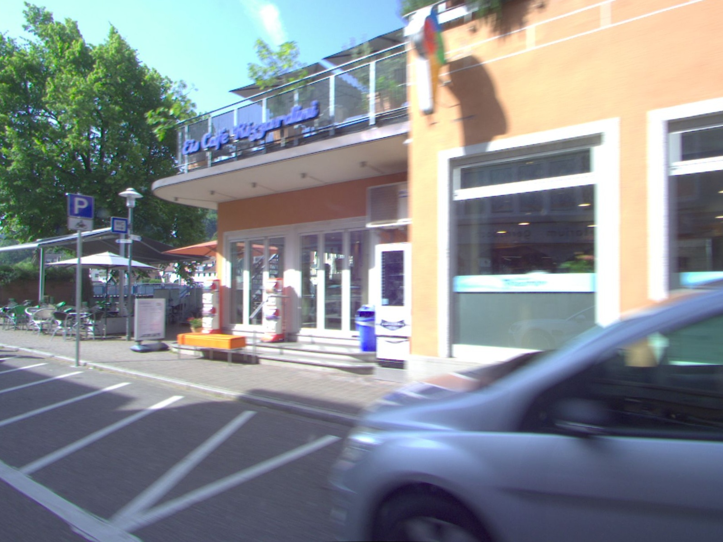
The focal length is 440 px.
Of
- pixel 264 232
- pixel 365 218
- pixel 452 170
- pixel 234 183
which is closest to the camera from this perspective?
pixel 452 170

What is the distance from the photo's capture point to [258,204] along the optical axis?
32.6 feet

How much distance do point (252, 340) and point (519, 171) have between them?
20.2 ft

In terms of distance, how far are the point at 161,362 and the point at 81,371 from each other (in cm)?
126

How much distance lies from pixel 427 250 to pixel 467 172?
1200mm

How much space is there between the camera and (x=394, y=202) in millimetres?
7271

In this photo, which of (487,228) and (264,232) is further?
(264,232)

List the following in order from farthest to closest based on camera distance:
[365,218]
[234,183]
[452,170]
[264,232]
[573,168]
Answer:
1. [264,232]
2. [234,183]
3. [365,218]
4. [573,168]
5. [452,170]

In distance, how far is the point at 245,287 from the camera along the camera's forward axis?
1131 centimetres

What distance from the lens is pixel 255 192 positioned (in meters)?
9.81

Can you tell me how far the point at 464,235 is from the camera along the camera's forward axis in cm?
604

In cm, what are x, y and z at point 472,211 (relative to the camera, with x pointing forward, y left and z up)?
(603, -153, 78)

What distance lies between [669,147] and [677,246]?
982 millimetres

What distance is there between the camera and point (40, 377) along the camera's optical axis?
24.1 feet

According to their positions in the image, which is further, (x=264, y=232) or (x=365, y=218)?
(x=264, y=232)

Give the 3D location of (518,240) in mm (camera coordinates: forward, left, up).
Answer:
(12021, -4310, 817)

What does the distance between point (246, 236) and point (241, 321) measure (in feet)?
7.01

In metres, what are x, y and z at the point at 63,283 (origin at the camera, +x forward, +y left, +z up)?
(24.43, 16.01, -0.64)

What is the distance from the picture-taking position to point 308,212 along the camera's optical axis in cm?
909

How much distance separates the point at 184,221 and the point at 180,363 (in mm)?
15877

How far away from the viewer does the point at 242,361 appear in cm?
860

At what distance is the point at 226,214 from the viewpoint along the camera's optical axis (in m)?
10.6

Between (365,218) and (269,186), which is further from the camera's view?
(269,186)
